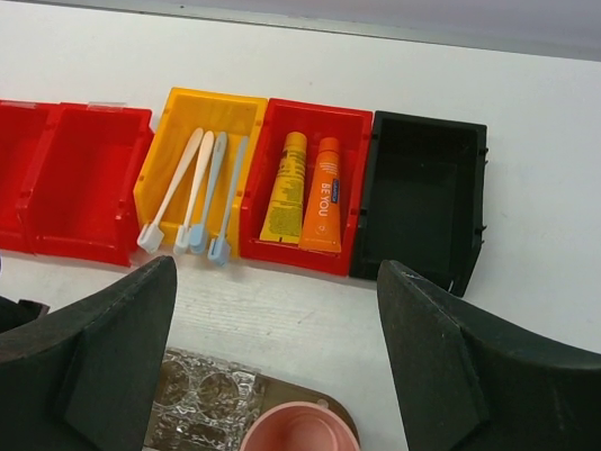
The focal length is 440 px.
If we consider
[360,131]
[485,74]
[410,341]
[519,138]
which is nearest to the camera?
[410,341]

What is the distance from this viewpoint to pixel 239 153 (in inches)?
21.87

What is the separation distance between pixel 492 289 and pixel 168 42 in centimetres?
55.7

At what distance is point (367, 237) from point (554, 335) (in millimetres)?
220

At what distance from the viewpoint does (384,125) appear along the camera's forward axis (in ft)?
1.626

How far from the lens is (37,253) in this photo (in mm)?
507

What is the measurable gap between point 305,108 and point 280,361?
28.2cm

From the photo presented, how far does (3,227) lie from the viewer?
55.2cm

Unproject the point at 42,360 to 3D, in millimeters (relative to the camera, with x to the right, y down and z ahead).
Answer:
(-39, 21, 66)

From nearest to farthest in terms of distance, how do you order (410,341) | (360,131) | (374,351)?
(410,341) < (374,351) < (360,131)

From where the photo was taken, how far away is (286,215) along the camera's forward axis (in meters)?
0.494

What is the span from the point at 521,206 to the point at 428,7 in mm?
305

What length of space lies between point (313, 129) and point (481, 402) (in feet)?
1.578

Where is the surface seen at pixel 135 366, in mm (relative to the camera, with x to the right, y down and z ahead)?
(-41, 35, 108)

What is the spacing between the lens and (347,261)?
471 mm

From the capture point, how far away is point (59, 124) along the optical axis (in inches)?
20.17

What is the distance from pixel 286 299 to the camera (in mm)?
506

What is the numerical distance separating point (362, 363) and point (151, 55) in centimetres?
51.9

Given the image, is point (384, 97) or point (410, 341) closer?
point (410, 341)

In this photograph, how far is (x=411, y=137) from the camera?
20.15 inches

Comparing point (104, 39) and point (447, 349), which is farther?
point (104, 39)

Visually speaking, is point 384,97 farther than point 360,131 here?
Yes

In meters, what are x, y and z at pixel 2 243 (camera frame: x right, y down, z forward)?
(-0.355, 0.022, 0.511)
